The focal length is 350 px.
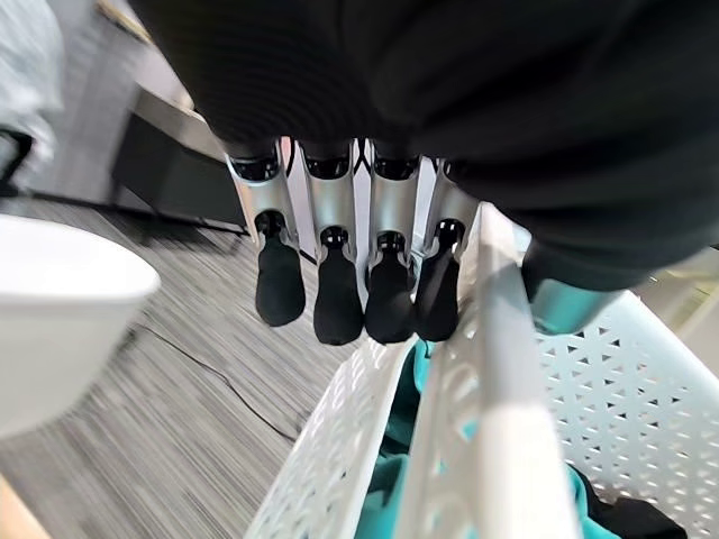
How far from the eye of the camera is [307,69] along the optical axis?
0.061 metres

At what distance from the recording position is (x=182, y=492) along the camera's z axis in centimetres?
73.2

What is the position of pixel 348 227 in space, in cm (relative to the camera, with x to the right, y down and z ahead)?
(-0.6, -2.0, 11.0)

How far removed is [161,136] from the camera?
1508 mm

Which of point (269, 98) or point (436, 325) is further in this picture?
point (436, 325)

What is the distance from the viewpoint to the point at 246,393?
3.454ft

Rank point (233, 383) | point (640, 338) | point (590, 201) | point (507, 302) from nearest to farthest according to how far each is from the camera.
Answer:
point (590, 201) < point (507, 302) < point (640, 338) < point (233, 383)

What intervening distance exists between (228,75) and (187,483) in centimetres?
89.9

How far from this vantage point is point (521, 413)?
63 mm

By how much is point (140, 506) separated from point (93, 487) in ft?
0.299

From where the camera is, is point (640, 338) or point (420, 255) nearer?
point (420, 255)

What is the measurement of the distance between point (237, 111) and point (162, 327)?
1.219 meters

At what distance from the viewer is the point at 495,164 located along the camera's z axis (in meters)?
0.065

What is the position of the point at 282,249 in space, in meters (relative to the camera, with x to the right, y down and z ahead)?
(-0.026, -0.012, 0.109)

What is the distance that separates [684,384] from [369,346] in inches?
5.85

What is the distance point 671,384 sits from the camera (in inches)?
6.49

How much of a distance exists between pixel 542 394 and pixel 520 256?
0.051m

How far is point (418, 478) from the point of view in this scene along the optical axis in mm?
80

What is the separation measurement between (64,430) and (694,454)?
958 millimetres

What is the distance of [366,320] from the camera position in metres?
0.108

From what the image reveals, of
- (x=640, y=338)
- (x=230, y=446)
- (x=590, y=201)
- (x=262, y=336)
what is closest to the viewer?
(x=590, y=201)

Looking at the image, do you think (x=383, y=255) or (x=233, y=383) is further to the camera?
(x=233, y=383)

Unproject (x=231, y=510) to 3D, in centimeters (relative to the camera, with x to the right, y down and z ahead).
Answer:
(-28.9, 47.2, 75.4)
